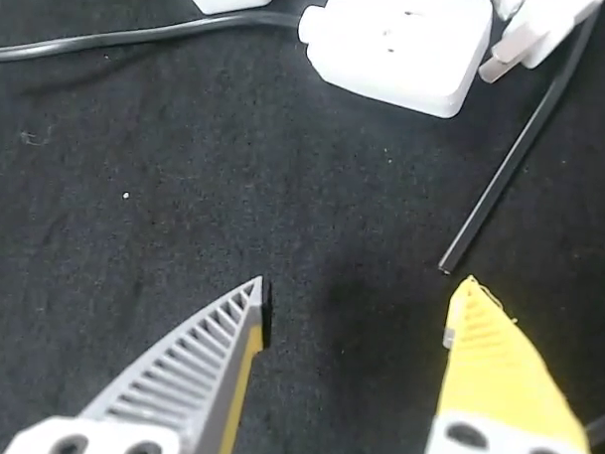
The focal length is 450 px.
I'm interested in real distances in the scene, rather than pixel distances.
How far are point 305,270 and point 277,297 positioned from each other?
0.013 metres

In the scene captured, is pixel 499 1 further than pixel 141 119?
No

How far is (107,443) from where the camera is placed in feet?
0.230

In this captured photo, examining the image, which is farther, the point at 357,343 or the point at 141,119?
the point at 141,119

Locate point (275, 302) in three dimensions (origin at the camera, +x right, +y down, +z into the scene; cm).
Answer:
(-0.9, 2.5, 14.7)

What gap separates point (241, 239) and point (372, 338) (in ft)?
0.174

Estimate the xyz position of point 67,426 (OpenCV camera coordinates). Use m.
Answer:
(-0.038, 0.032, 0.073)

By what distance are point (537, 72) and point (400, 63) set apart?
0.046 metres

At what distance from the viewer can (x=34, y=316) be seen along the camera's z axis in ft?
0.544

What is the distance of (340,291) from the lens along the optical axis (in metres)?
0.144

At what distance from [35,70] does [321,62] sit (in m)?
0.127

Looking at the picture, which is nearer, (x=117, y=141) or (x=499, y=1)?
(x=499, y=1)

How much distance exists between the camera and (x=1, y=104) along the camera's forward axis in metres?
0.186

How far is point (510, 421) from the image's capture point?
0.080m

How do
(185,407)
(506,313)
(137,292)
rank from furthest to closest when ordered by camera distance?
(137,292) > (506,313) > (185,407)

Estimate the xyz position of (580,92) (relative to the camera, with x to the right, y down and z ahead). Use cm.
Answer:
(8.4, -4.1, 13.9)

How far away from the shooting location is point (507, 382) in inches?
3.48

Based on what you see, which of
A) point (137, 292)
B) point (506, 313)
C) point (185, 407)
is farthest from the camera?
point (137, 292)

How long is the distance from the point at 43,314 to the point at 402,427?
0.131m

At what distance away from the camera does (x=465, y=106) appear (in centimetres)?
14.5

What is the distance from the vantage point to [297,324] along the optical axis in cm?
14.5

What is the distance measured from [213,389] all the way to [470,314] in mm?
62

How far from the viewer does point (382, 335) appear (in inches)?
5.47
